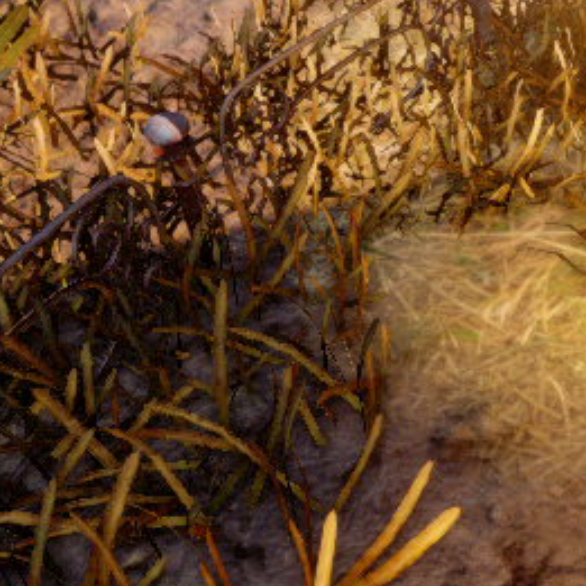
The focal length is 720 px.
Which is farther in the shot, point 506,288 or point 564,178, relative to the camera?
point 564,178

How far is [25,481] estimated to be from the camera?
2.42m

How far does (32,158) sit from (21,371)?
1.72 metres

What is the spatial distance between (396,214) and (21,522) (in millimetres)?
1663

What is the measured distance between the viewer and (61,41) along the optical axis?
3.98 metres

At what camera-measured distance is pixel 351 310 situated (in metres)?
2.59

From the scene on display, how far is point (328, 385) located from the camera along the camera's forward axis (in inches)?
81.7

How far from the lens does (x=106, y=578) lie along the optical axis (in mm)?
1630

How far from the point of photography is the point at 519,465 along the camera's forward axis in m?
1.78

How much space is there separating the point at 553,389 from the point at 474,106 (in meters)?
1.82

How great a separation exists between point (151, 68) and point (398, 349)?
2.46 meters

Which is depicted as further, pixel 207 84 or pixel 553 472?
pixel 207 84

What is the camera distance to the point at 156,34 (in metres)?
4.13

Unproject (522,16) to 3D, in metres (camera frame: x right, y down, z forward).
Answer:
(1.32, -1.58, 3.79)

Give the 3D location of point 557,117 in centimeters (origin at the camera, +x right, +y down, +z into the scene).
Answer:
(135, -88, 342)

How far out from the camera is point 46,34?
404 cm

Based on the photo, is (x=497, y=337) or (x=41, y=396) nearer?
(x=41, y=396)

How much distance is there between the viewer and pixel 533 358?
7.07ft

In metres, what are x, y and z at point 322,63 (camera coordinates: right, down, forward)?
(0.16, -1.22, 3.67)

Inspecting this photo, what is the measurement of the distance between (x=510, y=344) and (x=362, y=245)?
88cm

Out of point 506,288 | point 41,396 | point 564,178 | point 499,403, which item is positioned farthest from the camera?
point 564,178

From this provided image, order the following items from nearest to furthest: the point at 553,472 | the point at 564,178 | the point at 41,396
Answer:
1. the point at 553,472
2. the point at 41,396
3. the point at 564,178

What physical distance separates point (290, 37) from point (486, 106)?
114cm
